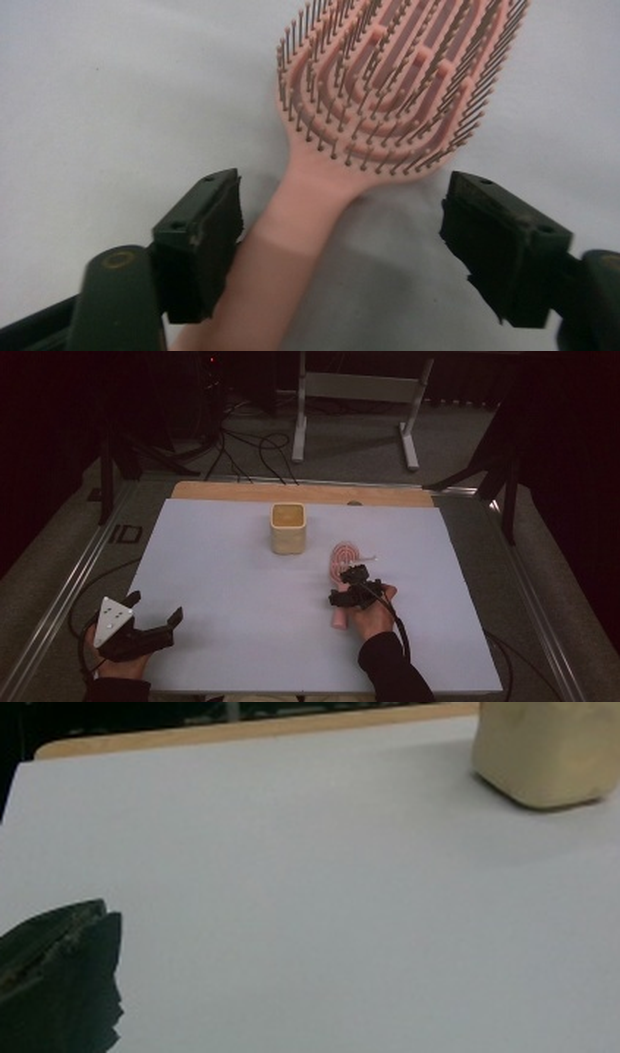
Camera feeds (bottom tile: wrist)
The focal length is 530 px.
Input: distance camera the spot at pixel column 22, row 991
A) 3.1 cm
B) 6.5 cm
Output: B
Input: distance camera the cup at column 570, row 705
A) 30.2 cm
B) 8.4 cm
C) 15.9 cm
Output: A
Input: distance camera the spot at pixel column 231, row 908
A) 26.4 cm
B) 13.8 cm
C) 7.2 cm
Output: A
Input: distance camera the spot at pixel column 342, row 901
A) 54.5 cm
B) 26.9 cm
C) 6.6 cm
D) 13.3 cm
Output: B
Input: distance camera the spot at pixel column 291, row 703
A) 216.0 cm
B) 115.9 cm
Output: A
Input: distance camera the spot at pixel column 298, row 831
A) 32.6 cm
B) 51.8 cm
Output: A
